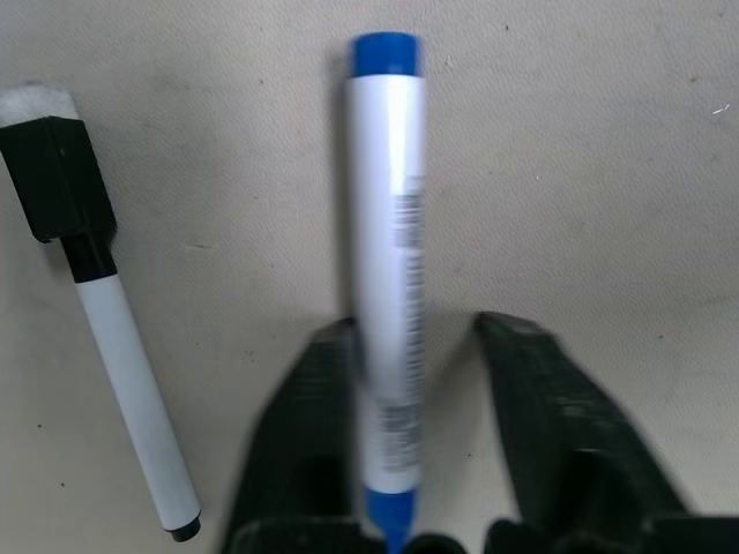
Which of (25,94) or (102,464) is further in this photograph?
(102,464)

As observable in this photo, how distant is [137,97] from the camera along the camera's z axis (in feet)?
0.309

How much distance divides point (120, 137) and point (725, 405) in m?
0.160

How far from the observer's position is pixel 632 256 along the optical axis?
0.104m

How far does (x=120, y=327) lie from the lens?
0.344ft

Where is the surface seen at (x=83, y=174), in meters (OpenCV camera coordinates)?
(-0.058, -0.021, 0.091)

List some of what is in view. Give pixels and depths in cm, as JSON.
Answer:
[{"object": "black-capped marker", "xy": [103, 336], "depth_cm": 10.4}, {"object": "blue-capped marker", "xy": [388, 266], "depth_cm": 9.3}]

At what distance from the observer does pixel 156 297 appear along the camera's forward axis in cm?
10.8

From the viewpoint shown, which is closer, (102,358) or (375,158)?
(375,158)

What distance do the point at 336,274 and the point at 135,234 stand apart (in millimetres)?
47

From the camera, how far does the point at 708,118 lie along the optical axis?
3.75 inches

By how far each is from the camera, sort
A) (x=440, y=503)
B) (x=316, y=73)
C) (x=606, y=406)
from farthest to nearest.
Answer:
(x=440, y=503) > (x=316, y=73) > (x=606, y=406)

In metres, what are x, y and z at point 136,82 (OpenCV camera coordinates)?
(-0.048, -0.041, 0.093)

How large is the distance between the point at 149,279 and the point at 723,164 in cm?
13.2

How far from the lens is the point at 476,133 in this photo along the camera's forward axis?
0.314 feet

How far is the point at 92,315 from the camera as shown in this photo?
10.2 centimetres

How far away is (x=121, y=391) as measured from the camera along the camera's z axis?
0.358 feet

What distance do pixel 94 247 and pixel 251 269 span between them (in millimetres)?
33
